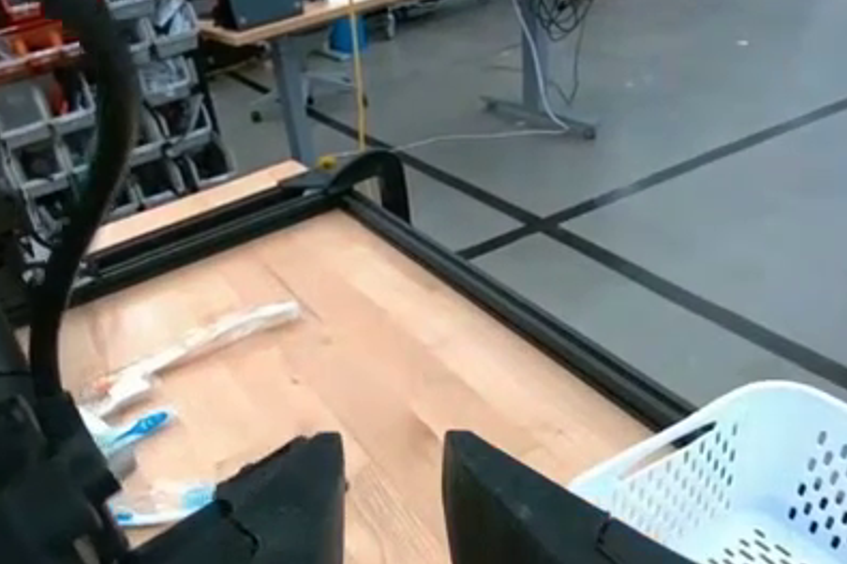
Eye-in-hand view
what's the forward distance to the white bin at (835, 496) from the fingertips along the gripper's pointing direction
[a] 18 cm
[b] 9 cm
[a] 18 cm
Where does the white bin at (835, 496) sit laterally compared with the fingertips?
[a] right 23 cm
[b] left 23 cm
[a] right 23 cm
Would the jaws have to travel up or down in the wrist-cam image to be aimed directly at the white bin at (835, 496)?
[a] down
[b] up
[a] down
